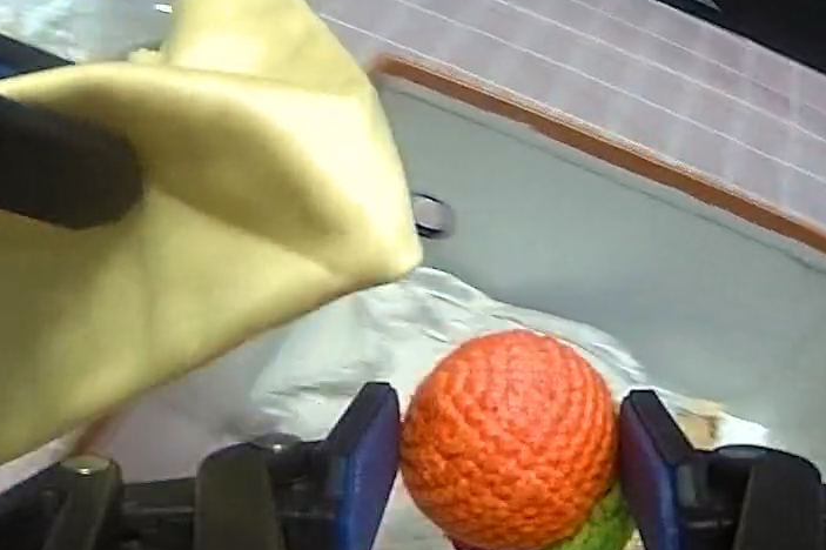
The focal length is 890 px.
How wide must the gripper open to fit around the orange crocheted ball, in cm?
4.2 centimetres.
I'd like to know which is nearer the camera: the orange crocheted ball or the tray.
The orange crocheted ball.
